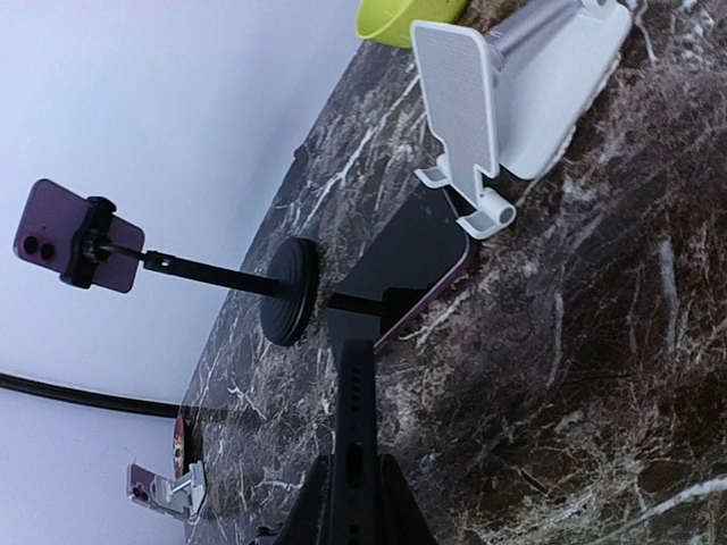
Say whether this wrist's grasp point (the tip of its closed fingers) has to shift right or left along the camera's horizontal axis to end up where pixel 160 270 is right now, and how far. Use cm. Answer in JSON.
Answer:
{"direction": "left", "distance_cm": 17.6}

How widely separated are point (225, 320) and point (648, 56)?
2.055ft

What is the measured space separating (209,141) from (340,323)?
33.6cm

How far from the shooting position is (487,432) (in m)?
0.169

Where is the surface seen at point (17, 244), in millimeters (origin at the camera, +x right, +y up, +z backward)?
(-267, 23, -230)

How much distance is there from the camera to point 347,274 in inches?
12.41

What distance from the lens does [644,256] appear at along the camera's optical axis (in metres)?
0.123

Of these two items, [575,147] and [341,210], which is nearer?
[575,147]

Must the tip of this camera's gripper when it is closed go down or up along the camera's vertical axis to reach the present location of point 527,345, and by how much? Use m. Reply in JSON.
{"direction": "up", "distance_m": 0.019}

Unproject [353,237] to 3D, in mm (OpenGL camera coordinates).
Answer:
(1, 29, -319)

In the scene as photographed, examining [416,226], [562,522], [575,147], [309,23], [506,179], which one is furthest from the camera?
[309,23]

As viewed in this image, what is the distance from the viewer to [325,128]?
42.7cm

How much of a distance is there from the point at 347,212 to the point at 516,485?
9.99 inches

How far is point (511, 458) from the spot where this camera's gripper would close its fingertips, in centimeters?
9.9

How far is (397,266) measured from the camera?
24.6 cm

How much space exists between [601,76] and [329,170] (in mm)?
282

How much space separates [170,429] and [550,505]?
101.6cm

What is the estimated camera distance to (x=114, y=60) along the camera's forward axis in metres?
0.364

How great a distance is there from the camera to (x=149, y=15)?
0.341 meters

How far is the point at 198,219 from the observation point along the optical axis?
561mm

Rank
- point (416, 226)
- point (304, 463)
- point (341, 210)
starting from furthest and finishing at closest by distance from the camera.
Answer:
1. point (341, 210)
2. point (304, 463)
3. point (416, 226)

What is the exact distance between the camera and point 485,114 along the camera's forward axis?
14.6 cm

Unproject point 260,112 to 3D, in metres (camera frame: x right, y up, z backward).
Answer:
(-0.120, 0.209, -0.469)

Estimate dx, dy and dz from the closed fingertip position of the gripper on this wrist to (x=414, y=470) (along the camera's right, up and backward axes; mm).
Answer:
(35, -62, -110)

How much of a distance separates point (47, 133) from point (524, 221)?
572mm

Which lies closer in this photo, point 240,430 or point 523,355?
point 523,355

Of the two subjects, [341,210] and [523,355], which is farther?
[341,210]
